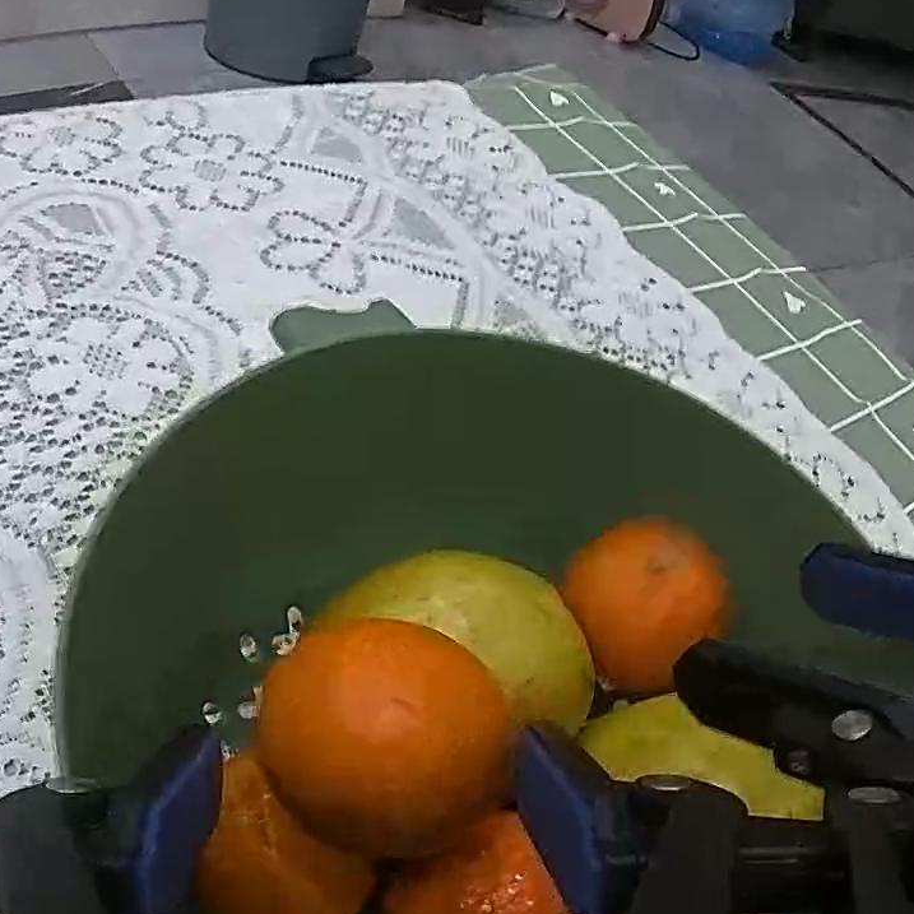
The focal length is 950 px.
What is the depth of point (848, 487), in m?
0.361
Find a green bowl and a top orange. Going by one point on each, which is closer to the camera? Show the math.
Green bowl: at (427, 420), depth ~ 23.3 cm
Top orange: at (383, 738), depth ~ 14.5 cm
Comparison: 14.5 < 23.3
Closer: top orange
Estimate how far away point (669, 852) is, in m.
0.087
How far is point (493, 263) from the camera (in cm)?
39.7
